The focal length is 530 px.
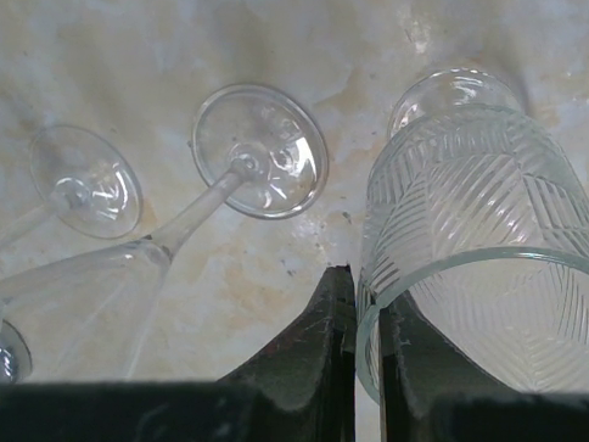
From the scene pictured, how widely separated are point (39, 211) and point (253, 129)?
160 mm

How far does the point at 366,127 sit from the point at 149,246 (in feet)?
0.507

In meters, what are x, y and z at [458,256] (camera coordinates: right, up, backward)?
(0.034, -0.007, -0.104)

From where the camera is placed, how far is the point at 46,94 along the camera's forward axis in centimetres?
28.8

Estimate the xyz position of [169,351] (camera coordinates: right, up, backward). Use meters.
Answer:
(-0.079, -0.085, -0.365)

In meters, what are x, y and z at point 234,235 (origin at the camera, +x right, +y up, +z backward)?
(-0.031, -0.008, -0.291)

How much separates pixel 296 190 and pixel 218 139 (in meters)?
0.045

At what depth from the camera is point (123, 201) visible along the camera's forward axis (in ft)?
1.009

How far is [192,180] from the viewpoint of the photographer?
282 mm

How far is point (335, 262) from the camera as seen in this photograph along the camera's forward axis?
27.5 centimetres

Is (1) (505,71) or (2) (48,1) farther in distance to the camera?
(2) (48,1)

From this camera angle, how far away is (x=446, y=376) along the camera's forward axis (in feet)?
0.244

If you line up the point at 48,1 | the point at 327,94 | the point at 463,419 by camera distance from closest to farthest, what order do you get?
the point at 463,419
the point at 327,94
the point at 48,1

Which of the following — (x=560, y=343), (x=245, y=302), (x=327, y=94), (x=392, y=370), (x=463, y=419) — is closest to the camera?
(x=463, y=419)

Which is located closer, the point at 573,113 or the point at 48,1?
the point at 573,113

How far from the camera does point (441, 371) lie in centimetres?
7.7

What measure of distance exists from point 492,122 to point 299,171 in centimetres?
12.6

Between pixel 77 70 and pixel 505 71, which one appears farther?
pixel 77 70

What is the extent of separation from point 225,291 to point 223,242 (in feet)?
0.113

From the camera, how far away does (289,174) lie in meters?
0.256

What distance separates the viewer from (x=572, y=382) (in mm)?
127

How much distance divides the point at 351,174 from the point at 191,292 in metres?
0.135

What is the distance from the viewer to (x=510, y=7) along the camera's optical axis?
18.2 cm
